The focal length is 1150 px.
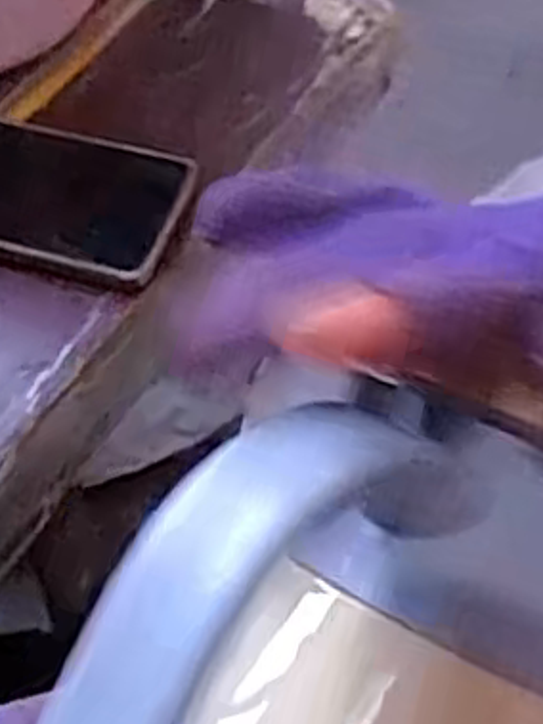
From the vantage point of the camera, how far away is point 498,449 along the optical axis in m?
0.245

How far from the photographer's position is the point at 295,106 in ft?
1.894

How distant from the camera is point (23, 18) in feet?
1.853

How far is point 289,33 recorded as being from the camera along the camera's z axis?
0.605 metres

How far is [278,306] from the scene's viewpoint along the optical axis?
0.210m

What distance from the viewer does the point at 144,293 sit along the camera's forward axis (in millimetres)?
496

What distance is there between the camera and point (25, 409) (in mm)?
450
